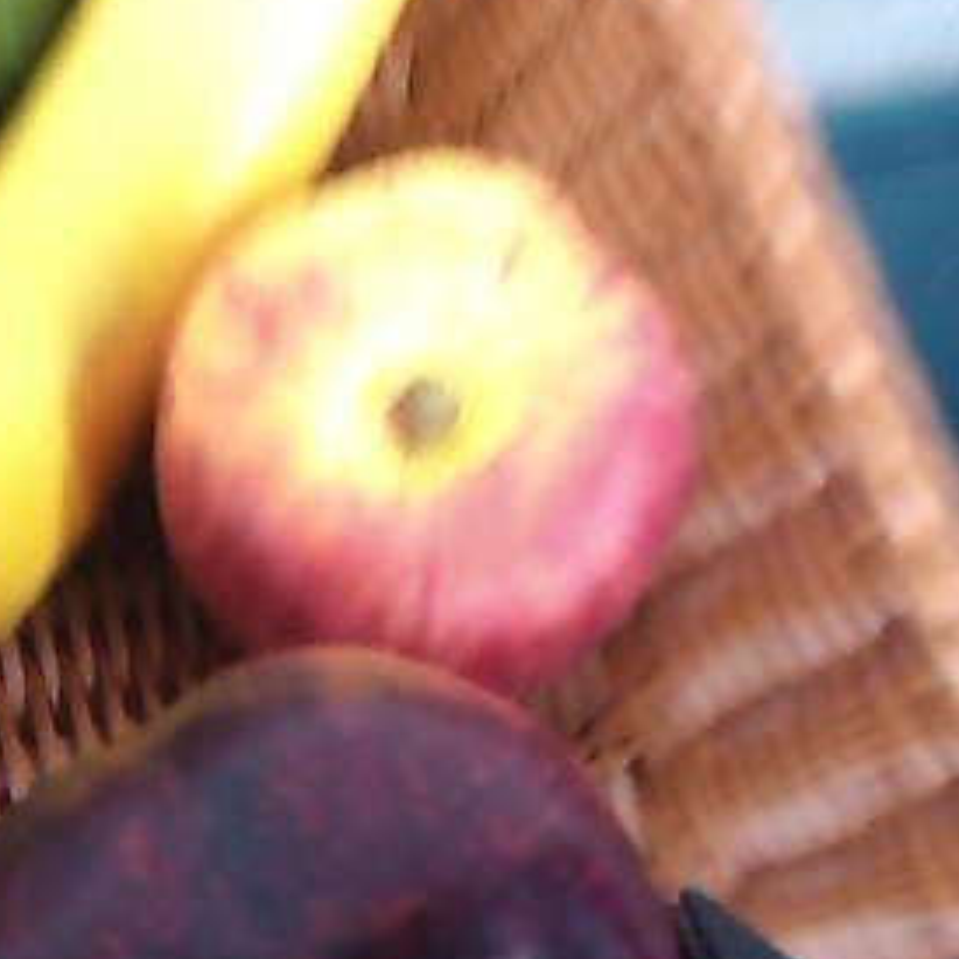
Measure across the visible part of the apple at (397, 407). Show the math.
Physical size: about 6.6 cm
Edges: (170, 370), (695, 456)
Apparent size = sqrt((695 - 170)^2 + (456 - 370)^2) = 532 px
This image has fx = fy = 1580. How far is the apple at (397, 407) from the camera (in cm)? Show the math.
Depth = focal length * physical size / apparent size = 1580 * 6.6 / 532 = 19.6 cm
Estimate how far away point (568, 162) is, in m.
0.245
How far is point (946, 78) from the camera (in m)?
0.302
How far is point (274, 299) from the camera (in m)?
0.195
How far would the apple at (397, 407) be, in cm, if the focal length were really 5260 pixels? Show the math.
Depth = focal length * physical size / apparent size = 5260 * 6.6 / 532 = 65.3 cm
